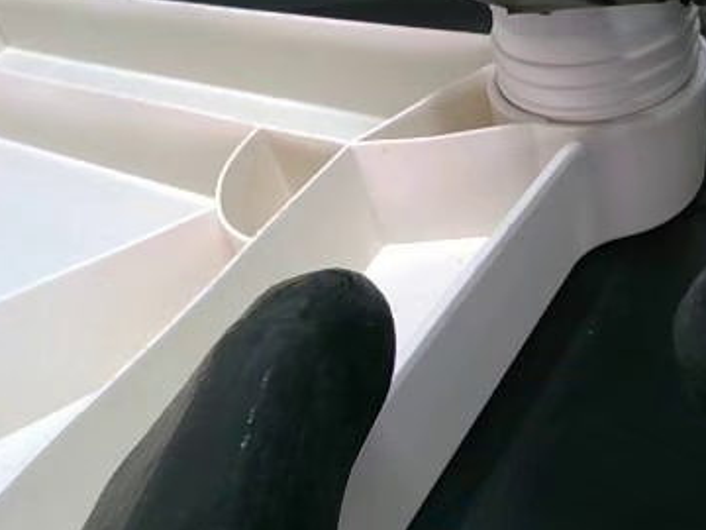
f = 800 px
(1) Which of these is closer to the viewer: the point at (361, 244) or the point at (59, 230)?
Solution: The point at (361, 244)
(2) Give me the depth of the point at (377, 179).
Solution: Roughly 19.4 centimetres
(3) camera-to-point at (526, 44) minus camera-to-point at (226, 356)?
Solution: Roughly 8.9 centimetres
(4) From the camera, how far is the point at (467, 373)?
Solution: Roughly 15.2 centimetres
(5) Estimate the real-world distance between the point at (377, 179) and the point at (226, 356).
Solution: Roughly 12.1 centimetres
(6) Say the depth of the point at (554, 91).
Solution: Roughly 17.0 centimetres
